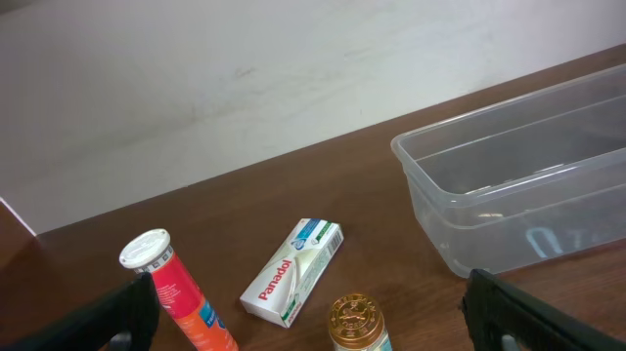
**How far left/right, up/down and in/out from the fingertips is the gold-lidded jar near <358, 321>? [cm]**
3.1 to the right, 10.7 down and 7.5 forward

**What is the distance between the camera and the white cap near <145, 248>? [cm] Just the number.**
20.2

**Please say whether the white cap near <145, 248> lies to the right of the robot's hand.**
no

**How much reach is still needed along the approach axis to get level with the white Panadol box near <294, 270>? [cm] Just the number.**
16.3

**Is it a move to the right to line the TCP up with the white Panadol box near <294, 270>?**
no

